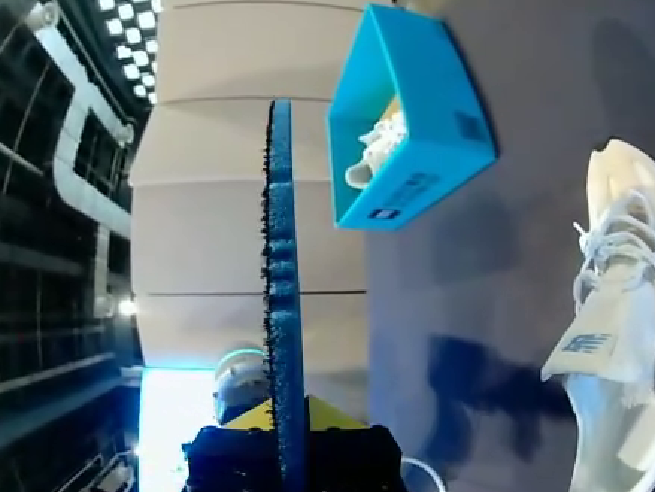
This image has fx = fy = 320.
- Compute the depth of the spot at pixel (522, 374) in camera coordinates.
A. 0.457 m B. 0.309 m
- B. 0.309 m
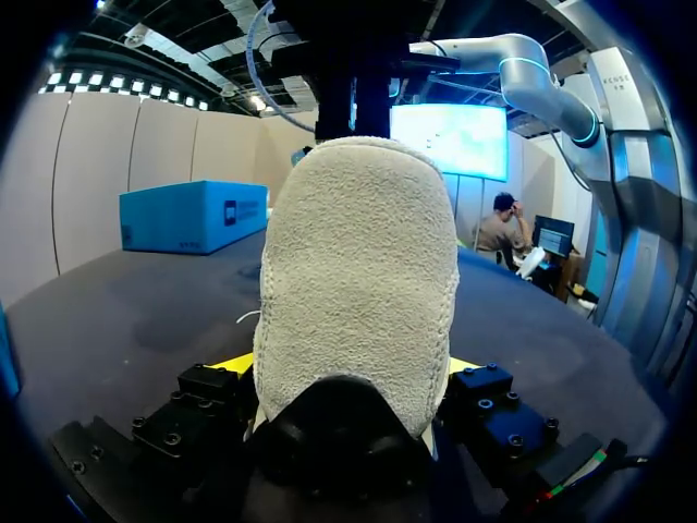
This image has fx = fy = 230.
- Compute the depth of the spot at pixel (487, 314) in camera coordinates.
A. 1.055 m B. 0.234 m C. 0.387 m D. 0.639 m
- B. 0.234 m
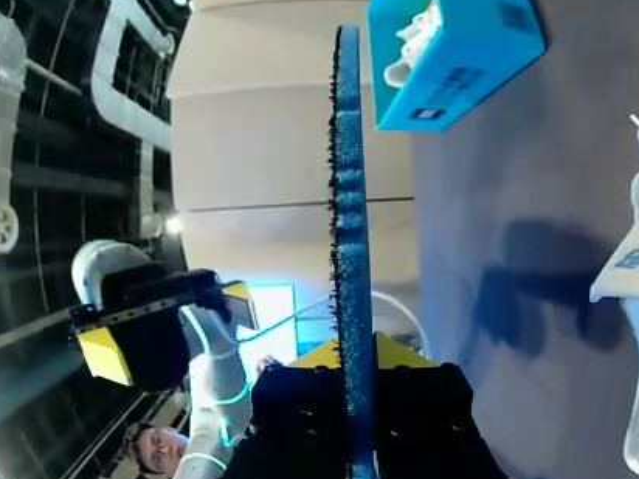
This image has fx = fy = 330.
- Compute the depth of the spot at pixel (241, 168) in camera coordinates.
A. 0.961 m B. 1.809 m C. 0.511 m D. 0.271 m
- B. 1.809 m
